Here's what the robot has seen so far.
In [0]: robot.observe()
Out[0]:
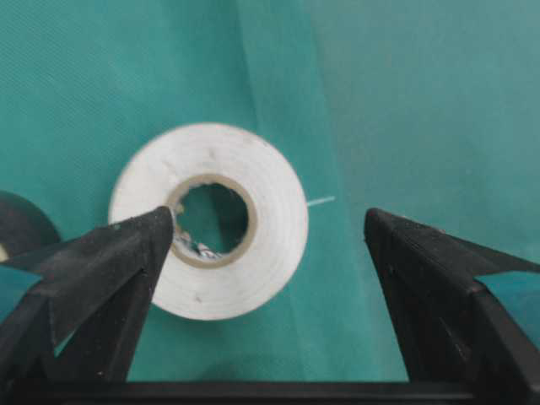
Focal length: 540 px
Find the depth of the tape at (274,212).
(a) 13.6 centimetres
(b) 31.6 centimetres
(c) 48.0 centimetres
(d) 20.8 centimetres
d
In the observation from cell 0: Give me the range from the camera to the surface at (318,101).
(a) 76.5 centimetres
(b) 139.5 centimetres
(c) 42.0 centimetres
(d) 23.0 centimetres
d
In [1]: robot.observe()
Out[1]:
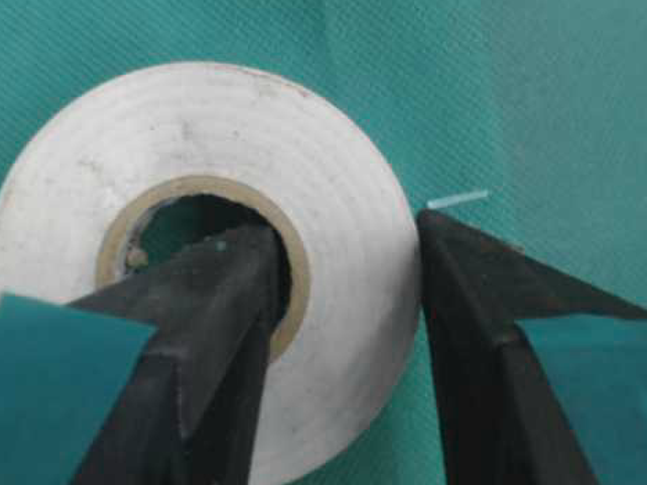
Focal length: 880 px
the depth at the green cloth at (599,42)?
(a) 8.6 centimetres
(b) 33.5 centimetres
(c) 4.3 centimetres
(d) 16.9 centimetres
d
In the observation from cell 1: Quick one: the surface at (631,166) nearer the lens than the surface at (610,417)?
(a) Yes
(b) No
b
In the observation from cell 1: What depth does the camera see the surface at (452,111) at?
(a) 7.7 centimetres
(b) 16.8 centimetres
b
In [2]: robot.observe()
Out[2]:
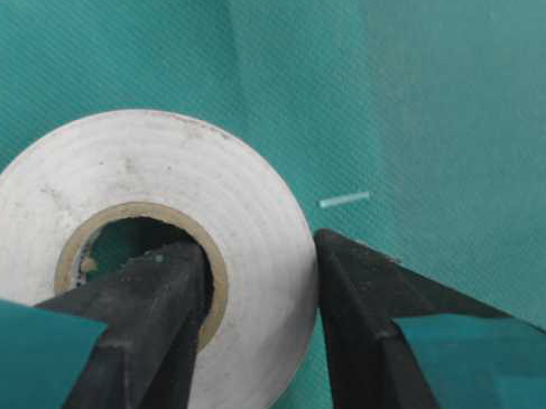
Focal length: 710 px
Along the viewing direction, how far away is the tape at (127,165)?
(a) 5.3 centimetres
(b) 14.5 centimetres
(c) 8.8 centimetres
b
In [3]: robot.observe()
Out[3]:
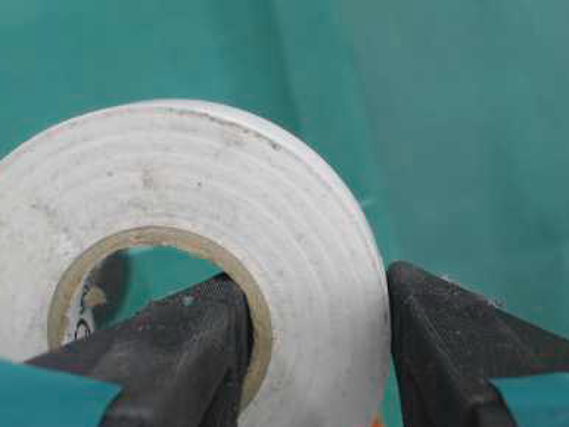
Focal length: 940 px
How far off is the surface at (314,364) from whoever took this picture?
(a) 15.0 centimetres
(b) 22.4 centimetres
a
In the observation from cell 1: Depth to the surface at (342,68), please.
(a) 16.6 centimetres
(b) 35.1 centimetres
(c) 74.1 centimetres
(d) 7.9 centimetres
a
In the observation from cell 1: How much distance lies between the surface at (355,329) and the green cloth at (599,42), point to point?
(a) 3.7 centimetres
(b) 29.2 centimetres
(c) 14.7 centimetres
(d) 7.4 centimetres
d
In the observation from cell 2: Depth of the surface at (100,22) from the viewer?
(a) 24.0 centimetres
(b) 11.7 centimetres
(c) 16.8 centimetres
c
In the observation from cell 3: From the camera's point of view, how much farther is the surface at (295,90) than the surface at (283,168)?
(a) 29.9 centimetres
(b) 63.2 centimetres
a
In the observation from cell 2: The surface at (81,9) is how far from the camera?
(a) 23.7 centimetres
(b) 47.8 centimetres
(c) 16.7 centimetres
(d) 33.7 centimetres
c
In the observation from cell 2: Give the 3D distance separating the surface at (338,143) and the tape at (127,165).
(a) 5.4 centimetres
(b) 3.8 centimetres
a
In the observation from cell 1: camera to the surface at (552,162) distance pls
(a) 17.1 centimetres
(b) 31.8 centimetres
a
